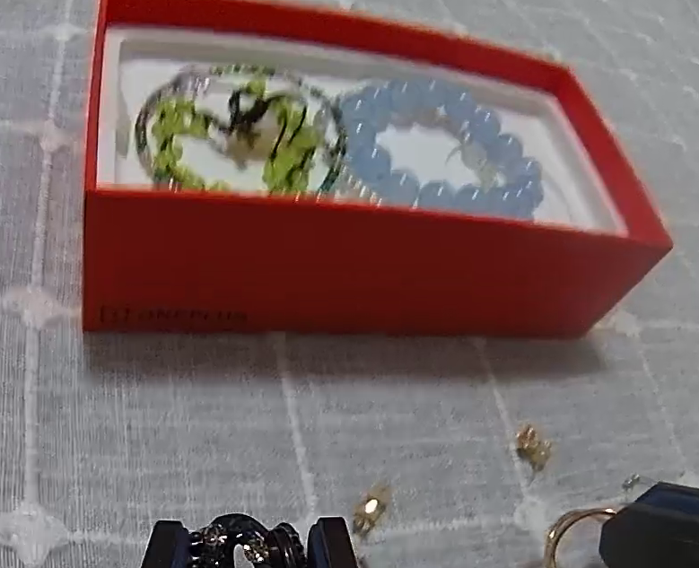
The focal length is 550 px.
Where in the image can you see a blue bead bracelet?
(436, 150)

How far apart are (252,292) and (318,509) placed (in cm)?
6.0

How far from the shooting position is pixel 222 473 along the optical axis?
0.162 metres

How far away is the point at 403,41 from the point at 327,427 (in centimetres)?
13.8

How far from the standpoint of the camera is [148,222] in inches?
5.78

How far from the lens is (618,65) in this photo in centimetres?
43.2

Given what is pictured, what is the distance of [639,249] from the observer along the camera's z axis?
0.199 m

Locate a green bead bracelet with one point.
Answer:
(230, 133)

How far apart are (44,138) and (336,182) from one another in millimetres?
106

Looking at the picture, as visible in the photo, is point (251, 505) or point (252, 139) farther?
point (252, 139)

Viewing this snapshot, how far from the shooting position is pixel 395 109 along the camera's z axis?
21.5cm

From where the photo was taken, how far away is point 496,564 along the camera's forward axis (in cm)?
17.1

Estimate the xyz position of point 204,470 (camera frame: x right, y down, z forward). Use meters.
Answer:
(-0.037, 0.047, 0.160)

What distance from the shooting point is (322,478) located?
171mm

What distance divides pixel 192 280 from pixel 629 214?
0.152 metres

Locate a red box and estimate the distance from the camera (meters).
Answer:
(346,275), 0.180 meters

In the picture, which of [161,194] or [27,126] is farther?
[27,126]

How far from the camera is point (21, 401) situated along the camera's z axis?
6.02 inches

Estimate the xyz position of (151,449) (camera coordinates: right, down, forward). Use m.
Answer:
(-0.050, 0.042, 0.158)

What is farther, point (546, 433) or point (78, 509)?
point (546, 433)
